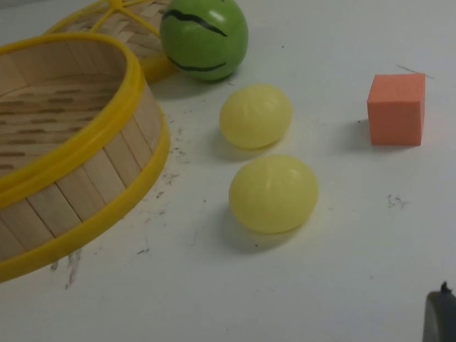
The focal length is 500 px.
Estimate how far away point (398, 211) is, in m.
0.30
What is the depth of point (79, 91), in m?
0.42
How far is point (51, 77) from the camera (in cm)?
44.2
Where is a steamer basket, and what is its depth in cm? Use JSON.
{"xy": [53, 136], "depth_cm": 38.2}
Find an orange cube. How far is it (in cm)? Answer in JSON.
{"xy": [397, 94], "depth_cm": 32.1}
